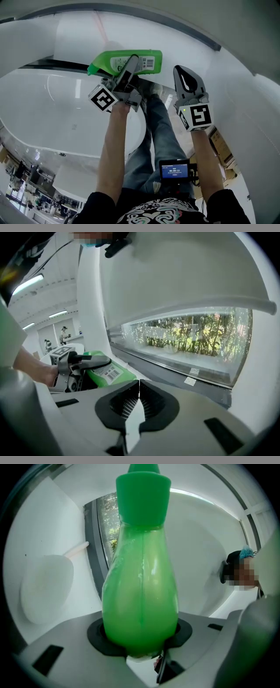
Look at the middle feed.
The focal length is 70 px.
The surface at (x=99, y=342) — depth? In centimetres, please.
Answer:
58.6 centimetres
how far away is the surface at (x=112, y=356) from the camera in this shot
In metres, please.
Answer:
0.690 metres
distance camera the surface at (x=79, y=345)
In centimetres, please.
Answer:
78.1 centimetres
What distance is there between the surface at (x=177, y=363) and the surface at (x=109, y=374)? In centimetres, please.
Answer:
35.5 centimetres
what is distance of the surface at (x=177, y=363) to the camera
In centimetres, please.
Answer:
35.6 centimetres
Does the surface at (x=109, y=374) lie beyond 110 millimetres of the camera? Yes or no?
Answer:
Yes
